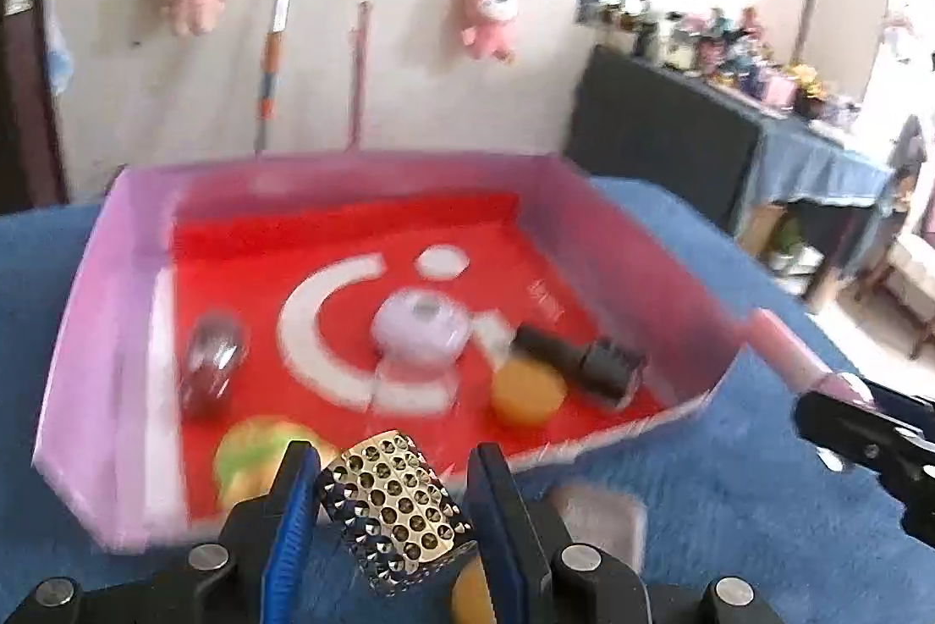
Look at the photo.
[INFO] estimated width of the studded metal cylinder: 1 inch
[INFO] camera-to-studded metal cylinder distance: 4 inches
